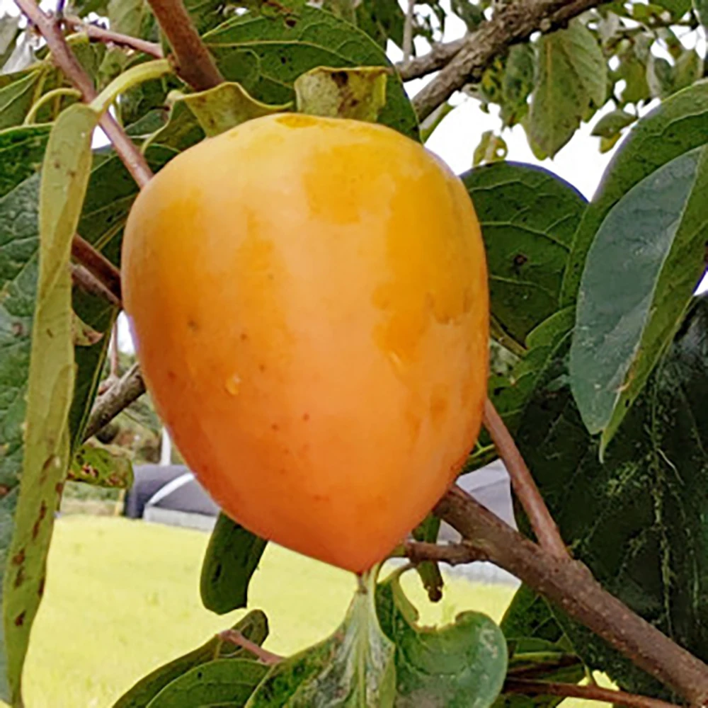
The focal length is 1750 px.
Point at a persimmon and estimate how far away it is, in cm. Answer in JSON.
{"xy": [313, 326], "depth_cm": 32.3}
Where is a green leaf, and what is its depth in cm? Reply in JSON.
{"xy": [301, 53], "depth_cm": 45.9}
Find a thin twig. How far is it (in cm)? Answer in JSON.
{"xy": [523, 483], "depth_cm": 40.4}
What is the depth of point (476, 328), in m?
0.34
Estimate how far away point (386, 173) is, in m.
0.33
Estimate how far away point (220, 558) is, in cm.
52.1
